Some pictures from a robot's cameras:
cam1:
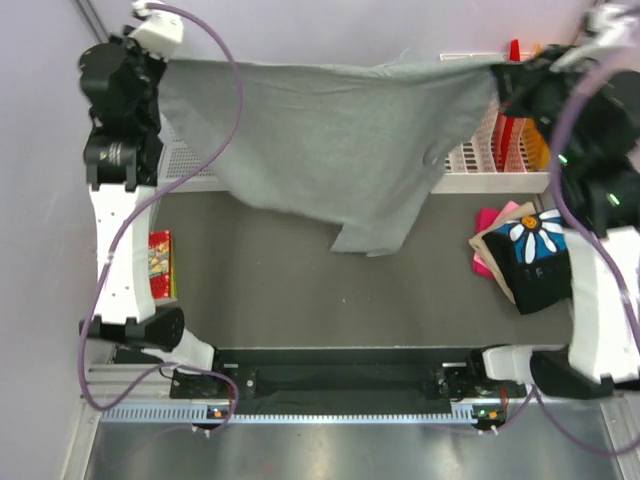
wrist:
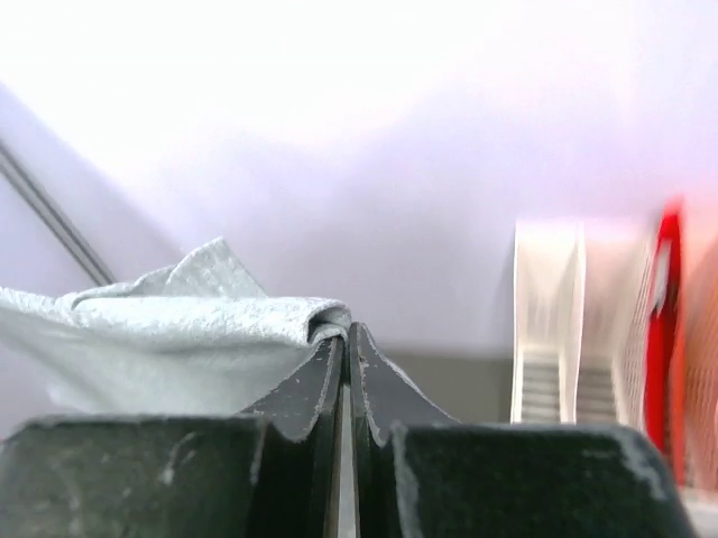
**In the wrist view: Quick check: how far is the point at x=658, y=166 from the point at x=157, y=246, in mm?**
837

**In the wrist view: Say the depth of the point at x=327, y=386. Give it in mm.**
91

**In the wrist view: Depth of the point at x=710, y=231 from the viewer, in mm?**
534

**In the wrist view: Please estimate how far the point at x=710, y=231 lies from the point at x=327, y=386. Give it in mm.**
629

